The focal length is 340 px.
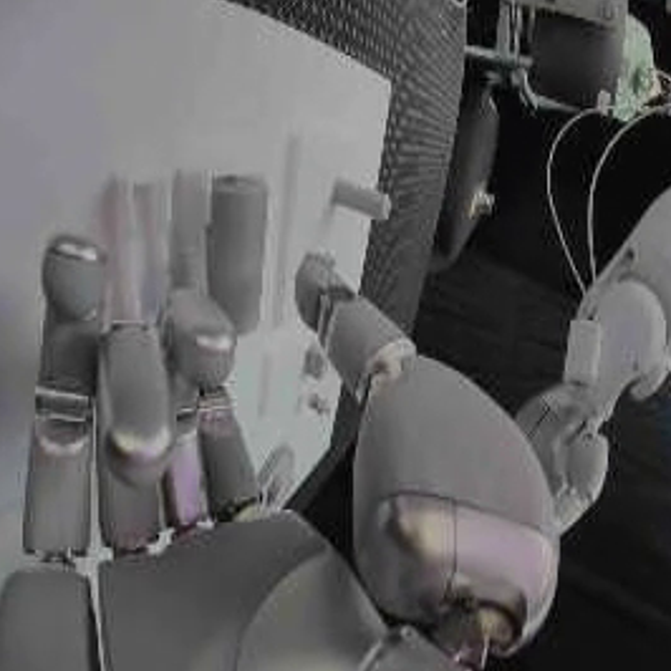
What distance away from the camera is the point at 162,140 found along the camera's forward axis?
11.7 centimetres

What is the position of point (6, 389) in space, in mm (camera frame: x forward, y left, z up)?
(86, 122, -19)

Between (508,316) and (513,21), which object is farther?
(508,316)

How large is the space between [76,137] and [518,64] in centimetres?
122.5

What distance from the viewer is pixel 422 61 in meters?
0.36

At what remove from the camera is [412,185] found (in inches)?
17.77

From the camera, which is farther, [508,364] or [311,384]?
[508,364]

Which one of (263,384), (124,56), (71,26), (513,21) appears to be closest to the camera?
(71,26)

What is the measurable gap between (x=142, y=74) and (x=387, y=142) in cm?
27.4

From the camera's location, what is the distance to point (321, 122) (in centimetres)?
21.0

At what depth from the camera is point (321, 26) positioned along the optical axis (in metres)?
0.19

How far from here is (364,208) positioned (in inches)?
9.21

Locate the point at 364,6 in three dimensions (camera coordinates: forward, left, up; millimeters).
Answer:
(219, -32, 206)

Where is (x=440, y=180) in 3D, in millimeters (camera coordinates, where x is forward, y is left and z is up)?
(592, -199, 225)

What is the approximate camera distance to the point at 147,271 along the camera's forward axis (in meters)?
0.13

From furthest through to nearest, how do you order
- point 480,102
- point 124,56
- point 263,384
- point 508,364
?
point 508,364, point 480,102, point 263,384, point 124,56

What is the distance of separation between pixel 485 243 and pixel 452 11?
231.9 cm

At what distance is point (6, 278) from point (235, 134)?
118 millimetres

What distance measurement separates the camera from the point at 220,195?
13.1 centimetres

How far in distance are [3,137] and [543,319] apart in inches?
98.74

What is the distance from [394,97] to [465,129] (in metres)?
1.08

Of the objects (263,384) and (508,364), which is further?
(508,364)

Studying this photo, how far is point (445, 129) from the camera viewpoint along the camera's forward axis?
0.53 meters
